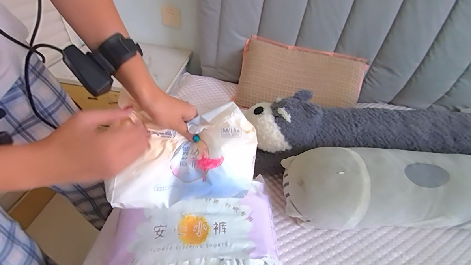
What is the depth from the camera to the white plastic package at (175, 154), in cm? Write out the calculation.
Edges: (105, 181), (252, 181)
Physical size across the view ~ 26.2 cm
Size in the image = 252 - 105 = 147 px
Focal length ~ 230 px
Depth = focal length * physical size / size in the image = 230 * 26.2 / 147 = 41.0 cm
